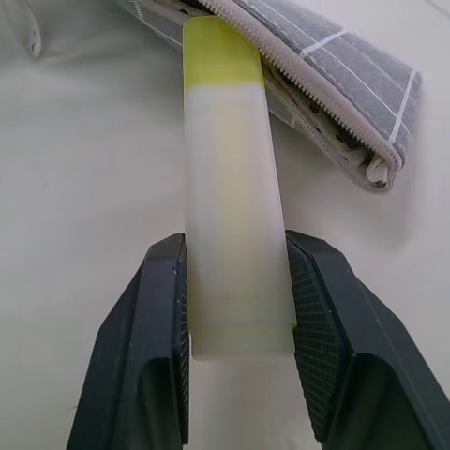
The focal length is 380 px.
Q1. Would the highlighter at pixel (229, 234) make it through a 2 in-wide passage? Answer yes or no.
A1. Yes.

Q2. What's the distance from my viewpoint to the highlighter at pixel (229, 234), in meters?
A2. 0.088 m.

